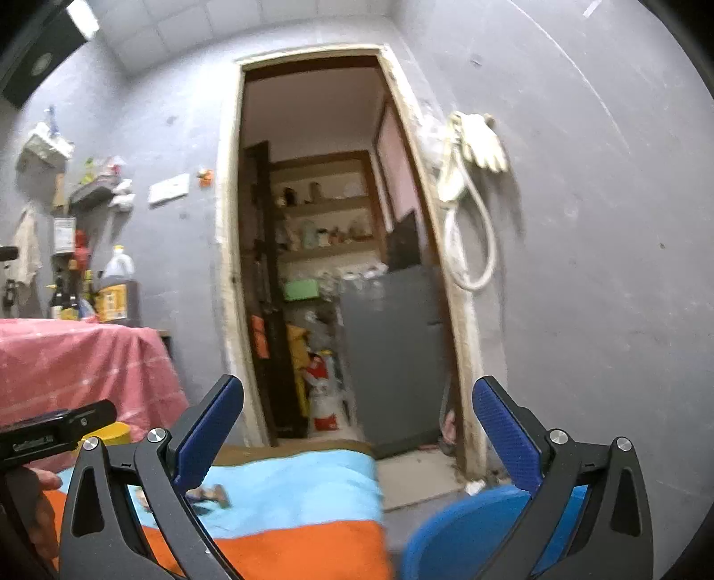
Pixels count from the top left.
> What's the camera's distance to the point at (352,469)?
26.0 cm.
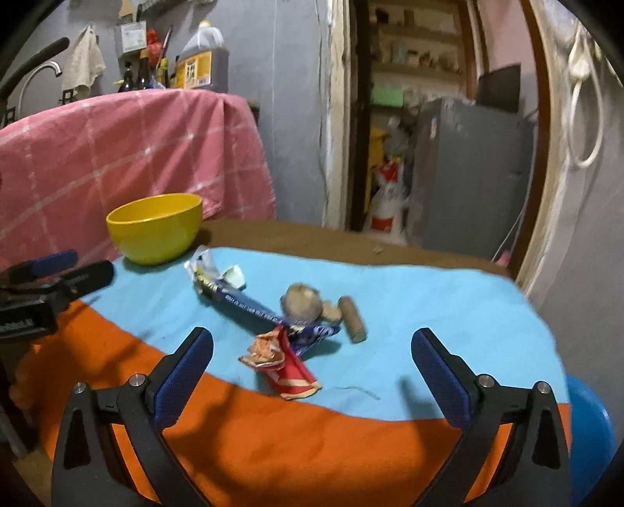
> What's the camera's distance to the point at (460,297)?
17.7 cm.
